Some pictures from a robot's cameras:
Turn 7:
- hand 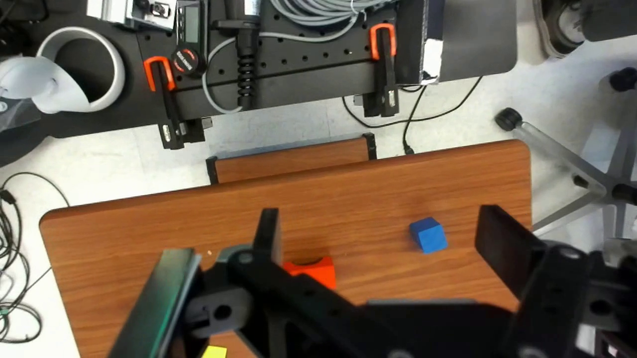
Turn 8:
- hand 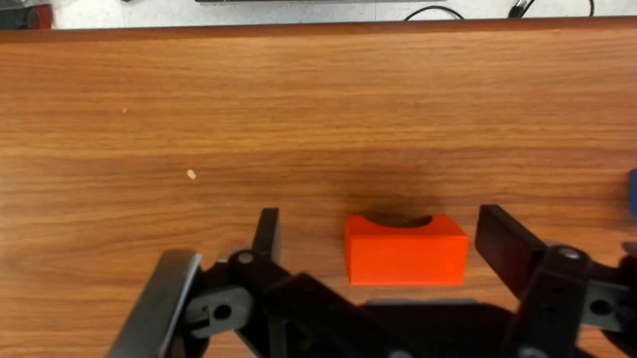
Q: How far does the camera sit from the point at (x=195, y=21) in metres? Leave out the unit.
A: 0.948
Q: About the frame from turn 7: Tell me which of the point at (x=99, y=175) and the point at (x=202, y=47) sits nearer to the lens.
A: point at (x=202, y=47)
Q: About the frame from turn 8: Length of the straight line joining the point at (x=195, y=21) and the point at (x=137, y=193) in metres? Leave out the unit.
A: 0.876
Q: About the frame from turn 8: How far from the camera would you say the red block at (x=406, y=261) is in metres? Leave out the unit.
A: 0.184
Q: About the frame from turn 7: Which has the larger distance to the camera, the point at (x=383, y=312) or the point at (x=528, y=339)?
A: point at (x=383, y=312)
